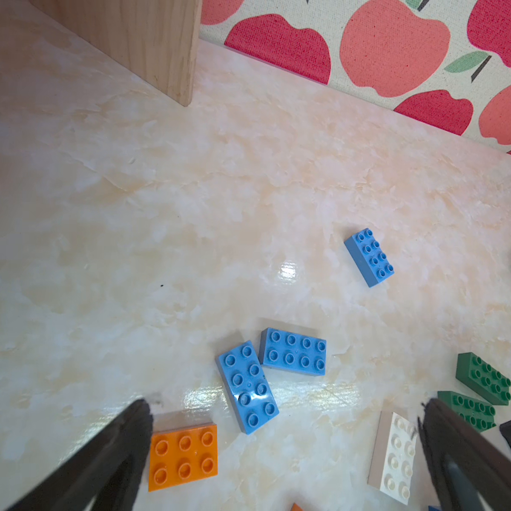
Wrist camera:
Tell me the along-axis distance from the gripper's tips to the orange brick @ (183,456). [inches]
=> 2.5 inches
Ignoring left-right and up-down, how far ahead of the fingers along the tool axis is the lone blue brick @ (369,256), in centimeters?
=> 25.1 centimeters
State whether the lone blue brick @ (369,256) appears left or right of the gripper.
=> right
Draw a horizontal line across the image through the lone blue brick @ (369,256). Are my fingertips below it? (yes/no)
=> yes
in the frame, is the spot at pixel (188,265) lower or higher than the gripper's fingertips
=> higher
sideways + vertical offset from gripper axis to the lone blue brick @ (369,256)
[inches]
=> right 3.9 inches and down 3.1 inches
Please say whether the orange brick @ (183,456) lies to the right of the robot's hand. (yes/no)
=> no
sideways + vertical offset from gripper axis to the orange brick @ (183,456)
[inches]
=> left 3.1 inches and down 5.4 inches
